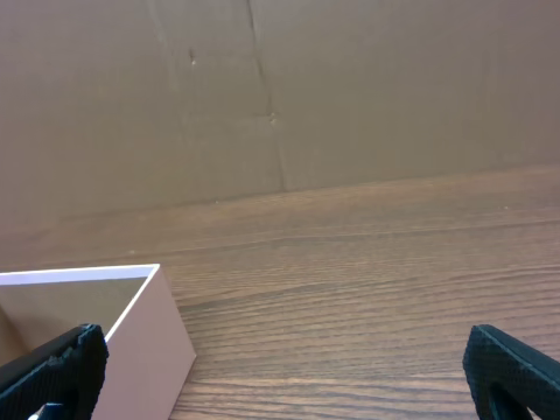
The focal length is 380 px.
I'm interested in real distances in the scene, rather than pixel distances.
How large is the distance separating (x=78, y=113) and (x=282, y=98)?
34.4 centimetres

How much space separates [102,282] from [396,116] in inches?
17.84

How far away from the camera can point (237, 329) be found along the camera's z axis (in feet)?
1.222

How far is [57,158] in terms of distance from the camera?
670 mm

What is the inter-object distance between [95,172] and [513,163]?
0.696m

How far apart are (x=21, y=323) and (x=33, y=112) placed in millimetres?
426

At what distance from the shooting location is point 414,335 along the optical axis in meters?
0.326

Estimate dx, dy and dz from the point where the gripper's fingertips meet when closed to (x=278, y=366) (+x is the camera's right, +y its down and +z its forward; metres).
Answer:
(-0.001, 0.099, 0.228)

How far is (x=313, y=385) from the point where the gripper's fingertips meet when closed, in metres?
0.232

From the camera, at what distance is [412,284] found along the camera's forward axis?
0.386 meters

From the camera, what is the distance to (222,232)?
56.2 centimetres

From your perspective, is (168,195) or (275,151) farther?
(168,195)

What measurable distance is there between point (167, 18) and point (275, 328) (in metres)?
0.457

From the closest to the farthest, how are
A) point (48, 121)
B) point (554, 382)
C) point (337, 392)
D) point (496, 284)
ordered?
point (554, 382) → point (337, 392) → point (496, 284) → point (48, 121)

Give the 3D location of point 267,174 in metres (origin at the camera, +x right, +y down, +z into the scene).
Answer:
(-0.020, -0.059, 0.634)

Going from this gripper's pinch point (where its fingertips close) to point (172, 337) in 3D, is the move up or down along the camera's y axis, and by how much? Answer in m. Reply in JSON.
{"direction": "down", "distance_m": 0.071}

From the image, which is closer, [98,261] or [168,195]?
[98,261]

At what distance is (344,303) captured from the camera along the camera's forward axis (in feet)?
1.238

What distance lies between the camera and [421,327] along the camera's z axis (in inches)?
13.08

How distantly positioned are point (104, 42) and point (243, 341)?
19.30 inches

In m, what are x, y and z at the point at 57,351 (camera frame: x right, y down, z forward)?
(-0.046, 0.029, 0.078)

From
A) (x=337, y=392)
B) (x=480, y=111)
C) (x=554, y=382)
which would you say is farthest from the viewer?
(x=480, y=111)

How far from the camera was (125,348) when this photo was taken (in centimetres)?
25.1

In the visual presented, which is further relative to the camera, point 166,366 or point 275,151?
point 275,151

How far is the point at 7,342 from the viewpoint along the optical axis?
0.356 meters

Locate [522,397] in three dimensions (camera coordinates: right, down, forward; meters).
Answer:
(0.047, 0.037, 0.073)

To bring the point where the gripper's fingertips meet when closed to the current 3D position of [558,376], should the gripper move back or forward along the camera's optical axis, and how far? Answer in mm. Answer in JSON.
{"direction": "back", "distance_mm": 29}
